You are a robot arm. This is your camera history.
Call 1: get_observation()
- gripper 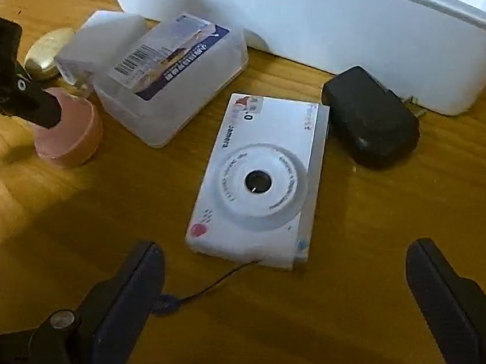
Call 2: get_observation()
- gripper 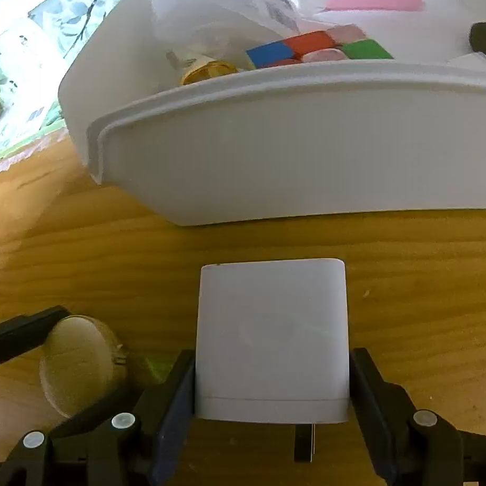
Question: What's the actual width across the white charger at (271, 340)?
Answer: About 0.051 metres

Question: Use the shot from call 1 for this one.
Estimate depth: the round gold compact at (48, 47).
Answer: About 0.237 metres

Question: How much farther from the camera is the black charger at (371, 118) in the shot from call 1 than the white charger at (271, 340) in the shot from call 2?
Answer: 0.082 metres

